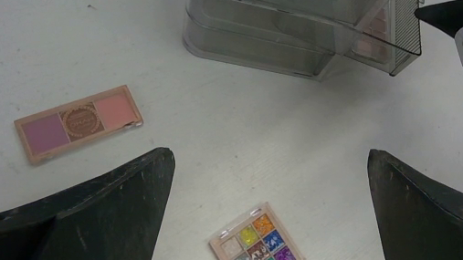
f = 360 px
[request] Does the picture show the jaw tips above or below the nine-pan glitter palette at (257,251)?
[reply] The jaw tips appear above the nine-pan glitter palette at (257,251) in the picture.
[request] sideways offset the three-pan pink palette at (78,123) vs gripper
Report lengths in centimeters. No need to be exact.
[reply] Maybe 19 cm left.
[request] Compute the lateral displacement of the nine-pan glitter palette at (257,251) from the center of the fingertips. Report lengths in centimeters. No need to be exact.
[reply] I'd say 2 cm left.
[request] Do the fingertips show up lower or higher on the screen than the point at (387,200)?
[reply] The fingertips are higher in the photo.
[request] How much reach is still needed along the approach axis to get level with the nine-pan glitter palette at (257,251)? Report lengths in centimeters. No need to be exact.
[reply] Something like 4 cm.
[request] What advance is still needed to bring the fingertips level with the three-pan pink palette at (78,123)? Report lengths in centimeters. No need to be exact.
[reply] I'd say 13 cm.
